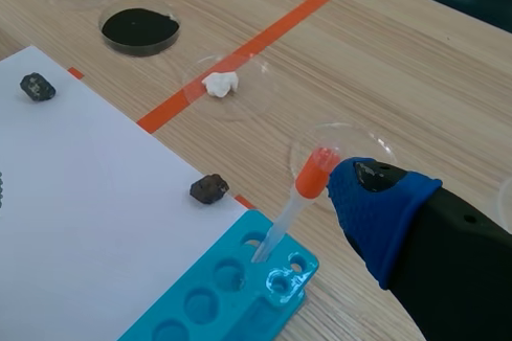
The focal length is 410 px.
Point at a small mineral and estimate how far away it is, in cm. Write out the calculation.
Pixel: (208, 189)
Edge pixels: (195, 198), (224, 180)
Span in pixels = sqrt((224 - 195)^2 + (198 - 180)^2) = 34 px
Actual span ≈ 2.6 cm
Distance from the camera = focal length * actual span / span in pixels = 410 * 2.6 / 34 = 31.4 cm
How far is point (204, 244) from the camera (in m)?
0.301
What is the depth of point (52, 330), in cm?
26.3
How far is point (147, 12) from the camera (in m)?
0.461
